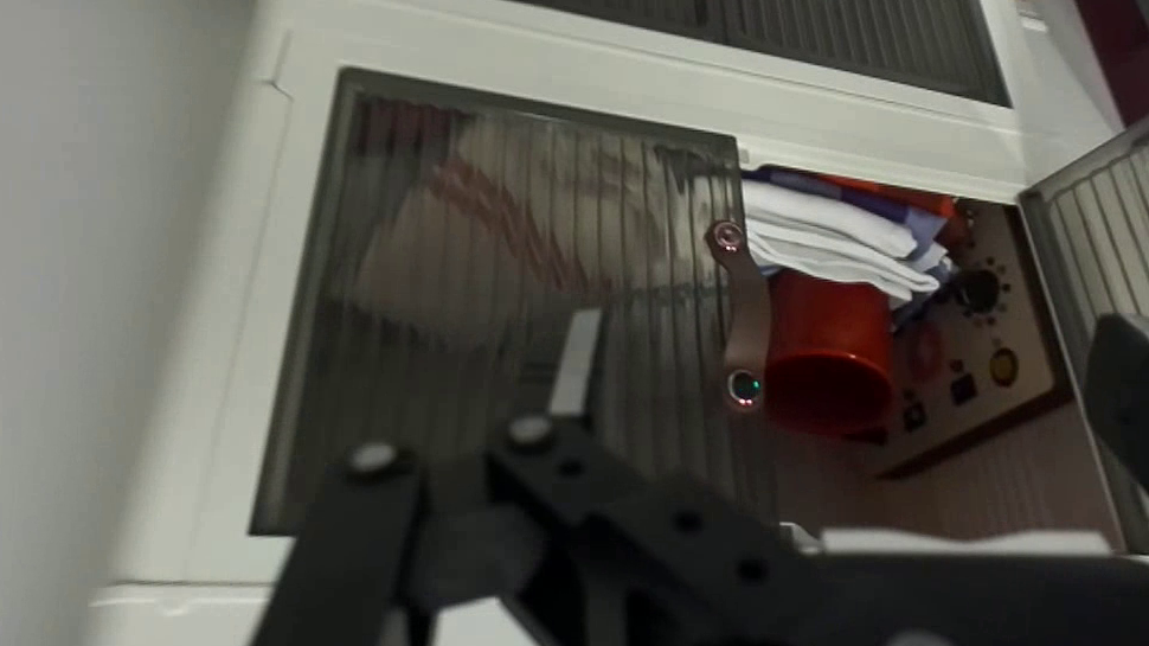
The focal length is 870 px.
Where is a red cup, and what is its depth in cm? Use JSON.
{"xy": [829, 390], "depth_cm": 53.5}
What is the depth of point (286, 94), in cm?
37.1
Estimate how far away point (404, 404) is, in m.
0.32
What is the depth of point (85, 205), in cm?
54.4
